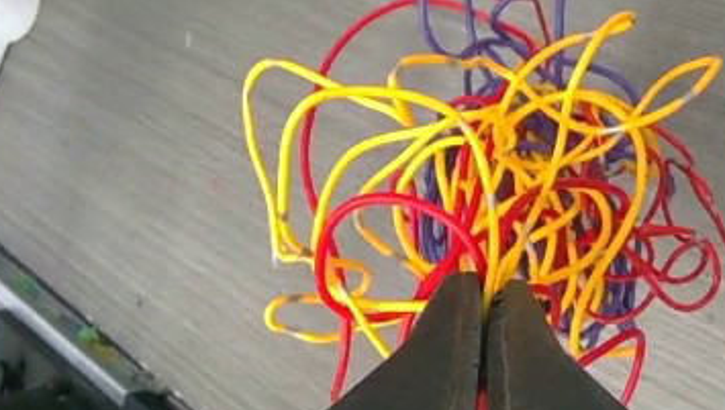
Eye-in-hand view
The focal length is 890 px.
[request] The spot at pixel (x=111, y=311) is how far from the camera? Tell me briefly.
[reply] Somewhere near 507 millimetres.
[request] the spot at pixel (x=519, y=345) or the spot at pixel (x=478, y=292) nearer to camera
Tell me briefly.
[reply] It's the spot at pixel (x=519, y=345).
[request] Q: distance between the spot at pixel (x=660, y=337) and the spot at pixel (x=246, y=192)? Tell me briefly.
[reply] I'd say 217 millimetres.
[request] Give me the depth of the spot at pixel (x=660, y=337). Tell me briefly.
[reply] 299 millimetres.
[request] in the picture how much farther away the spot at pixel (x=209, y=262) is than the spot at pixel (x=668, y=390)
Tell me briefly.
[reply] Estimated 158 millimetres.
[request] Distance of the spot at pixel (x=246, y=192) from the lens? Tell me briefly.
[reply] Looks like 438 millimetres.
